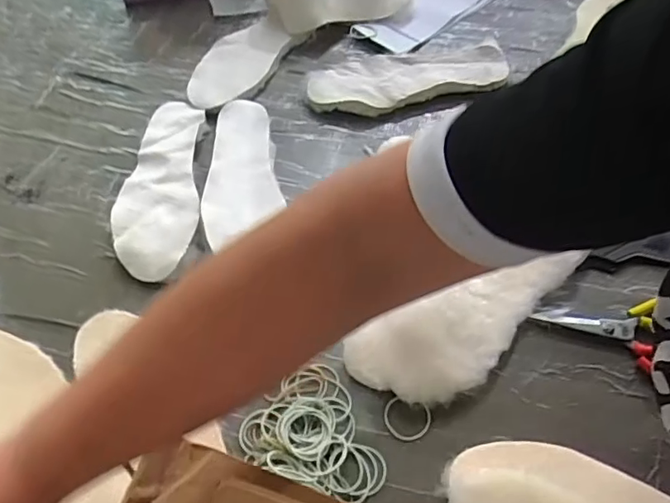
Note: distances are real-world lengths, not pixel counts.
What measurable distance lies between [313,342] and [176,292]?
3.14 inches

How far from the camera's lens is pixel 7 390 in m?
0.48

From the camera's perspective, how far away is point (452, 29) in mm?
801

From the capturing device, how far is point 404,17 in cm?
80.2

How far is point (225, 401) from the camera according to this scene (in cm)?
30.9

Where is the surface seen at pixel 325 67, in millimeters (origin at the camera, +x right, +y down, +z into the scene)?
(-13, -251, 750)

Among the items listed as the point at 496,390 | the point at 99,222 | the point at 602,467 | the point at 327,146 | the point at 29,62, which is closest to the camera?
the point at 602,467

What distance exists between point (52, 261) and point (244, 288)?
1.308 ft

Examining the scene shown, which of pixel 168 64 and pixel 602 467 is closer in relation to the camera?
pixel 602 467

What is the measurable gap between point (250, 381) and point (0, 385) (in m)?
0.30

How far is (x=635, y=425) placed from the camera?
1.580 ft

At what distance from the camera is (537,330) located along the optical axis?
53.0cm

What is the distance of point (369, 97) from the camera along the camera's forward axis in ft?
2.31

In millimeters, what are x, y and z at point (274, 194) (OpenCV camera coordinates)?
(-70, -66, 632)

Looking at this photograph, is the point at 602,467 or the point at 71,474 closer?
the point at 71,474

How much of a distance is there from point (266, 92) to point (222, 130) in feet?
0.38

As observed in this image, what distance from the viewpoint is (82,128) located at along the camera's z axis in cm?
70.6

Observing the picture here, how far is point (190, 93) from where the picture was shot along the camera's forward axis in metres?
0.73

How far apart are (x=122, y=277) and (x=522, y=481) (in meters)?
0.43

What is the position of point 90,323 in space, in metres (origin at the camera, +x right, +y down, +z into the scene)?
(-0.230, 0.067, 0.518)

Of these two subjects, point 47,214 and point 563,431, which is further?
point 47,214

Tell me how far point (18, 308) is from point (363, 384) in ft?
1.16

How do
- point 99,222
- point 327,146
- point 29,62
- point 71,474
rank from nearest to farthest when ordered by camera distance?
point 71,474 → point 99,222 → point 327,146 → point 29,62
